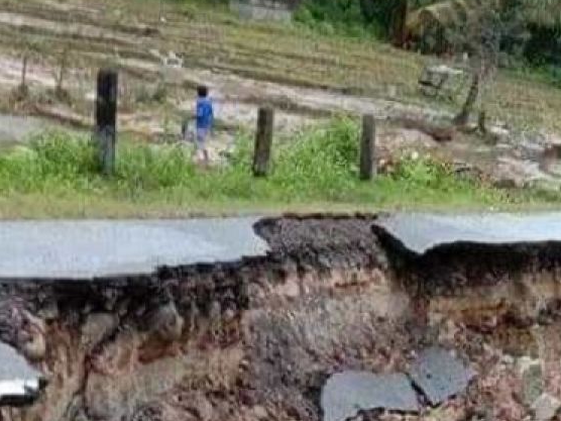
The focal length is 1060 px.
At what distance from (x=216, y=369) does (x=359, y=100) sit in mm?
19137

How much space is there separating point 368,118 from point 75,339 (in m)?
8.01

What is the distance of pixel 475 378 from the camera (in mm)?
9724

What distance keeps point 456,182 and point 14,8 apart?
59.4 ft

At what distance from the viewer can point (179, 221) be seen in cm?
909

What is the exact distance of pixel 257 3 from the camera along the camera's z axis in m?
41.6

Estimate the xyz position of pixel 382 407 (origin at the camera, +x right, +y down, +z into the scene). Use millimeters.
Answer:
(847, 1628, 8676)

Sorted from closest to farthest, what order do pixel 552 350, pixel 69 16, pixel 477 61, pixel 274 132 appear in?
pixel 552 350 < pixel 274 132 < pixel 477 61 < pixel 69 16

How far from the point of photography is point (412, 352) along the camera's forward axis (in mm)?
9656

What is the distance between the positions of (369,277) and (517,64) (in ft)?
118

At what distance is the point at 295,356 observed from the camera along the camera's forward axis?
27.9 ft

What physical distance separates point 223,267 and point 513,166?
13437 millimetres

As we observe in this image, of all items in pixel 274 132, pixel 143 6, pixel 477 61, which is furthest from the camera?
pixel 143 6

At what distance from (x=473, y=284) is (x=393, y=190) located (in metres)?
3.41

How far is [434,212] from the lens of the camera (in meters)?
12.0

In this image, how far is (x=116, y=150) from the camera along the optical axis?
1160cm

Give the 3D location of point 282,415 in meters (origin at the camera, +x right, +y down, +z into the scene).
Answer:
(0.01, 1.56, 8.03)

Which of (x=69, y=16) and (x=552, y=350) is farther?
(x=69, y=16)

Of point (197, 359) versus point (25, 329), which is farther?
point (197, 359)

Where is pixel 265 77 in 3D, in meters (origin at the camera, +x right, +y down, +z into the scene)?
(-0.36, -3.34, 26.71)

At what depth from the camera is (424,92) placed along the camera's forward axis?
30245 millimetres

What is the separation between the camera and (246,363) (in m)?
8.02

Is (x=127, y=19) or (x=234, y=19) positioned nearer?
(x=127, y=19)
